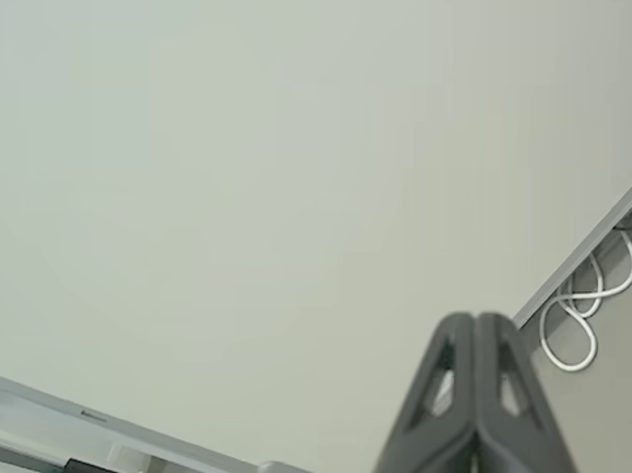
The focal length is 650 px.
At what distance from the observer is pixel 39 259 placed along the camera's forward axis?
2.773 ft

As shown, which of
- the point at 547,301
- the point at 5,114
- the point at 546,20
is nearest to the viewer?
the point at 546,20

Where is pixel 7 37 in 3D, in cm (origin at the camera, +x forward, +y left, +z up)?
(71.2, 28.6, 18.8)

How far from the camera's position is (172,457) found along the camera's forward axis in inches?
40.30

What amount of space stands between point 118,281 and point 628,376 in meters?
0.626

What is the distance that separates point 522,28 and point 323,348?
19.01 inches

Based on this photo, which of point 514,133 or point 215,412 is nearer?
point 514,133

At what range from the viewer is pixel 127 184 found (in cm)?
78.6

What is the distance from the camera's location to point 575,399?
2.462 ft

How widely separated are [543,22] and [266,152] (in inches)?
12.91

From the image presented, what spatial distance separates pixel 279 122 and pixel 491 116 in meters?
0.229

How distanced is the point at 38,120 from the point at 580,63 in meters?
0.569

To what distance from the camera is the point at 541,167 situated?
72.5cm

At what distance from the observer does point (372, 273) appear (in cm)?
82.0

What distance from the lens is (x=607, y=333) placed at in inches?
29.48

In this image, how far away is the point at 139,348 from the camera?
0.910m

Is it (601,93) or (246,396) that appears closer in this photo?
(601,93)

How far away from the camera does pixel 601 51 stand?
0.652 m

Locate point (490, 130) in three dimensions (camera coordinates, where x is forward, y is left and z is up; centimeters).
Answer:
(70.9, -19.3, 12.2)

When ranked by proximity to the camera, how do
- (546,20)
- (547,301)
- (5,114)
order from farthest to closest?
(547,301)
(5,114)
(546,20)

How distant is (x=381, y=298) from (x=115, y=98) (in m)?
0.371

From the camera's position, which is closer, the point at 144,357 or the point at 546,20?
the point at 546,20

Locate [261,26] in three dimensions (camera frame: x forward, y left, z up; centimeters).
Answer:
(68.1, 4.9, 20.6)
